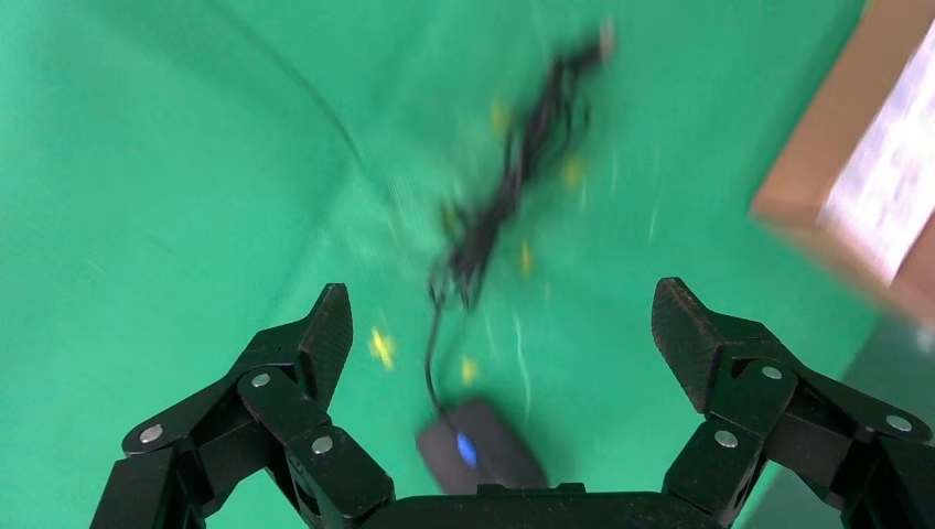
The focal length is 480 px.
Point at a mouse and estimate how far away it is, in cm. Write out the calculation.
Location: (483, 446)
Edge pixels: (441, 488), (516, 433)
Size in the image = sqrt((516 - 441)^2 + (488 - 433)^2) = 93 px
Actual size: about 6.1 cm
Depth = focal length * actual size / size in the image = 480 * 6.1 / 93 = 31.5 cm
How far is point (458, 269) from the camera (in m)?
0.289
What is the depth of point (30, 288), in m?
0.229
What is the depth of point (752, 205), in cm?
33.7
